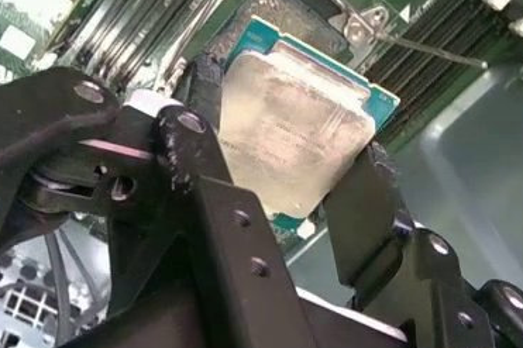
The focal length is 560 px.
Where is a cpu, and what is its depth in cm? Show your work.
Location: (293, 124)
Edges: (222, 88), (347, 166)
Span in pixels = sqrt((347 - 222)^2 + (166 - 88)^2) = 147 px
Real span ≈ 4.0 cm
Distance from the camera = focal length * real span / span in pixels = 560 * 4.0 / 147 = 15.2 cm
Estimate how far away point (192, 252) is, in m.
0.083
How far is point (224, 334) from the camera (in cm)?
6.8
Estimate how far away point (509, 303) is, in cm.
10.9
